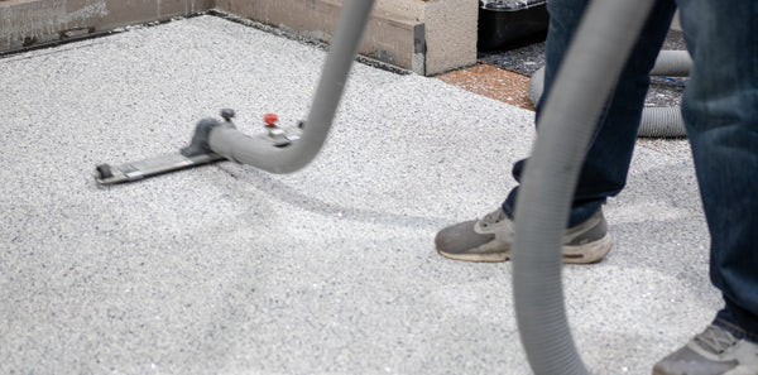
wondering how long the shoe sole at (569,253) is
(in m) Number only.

0.28

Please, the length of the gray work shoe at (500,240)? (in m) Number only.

0.29

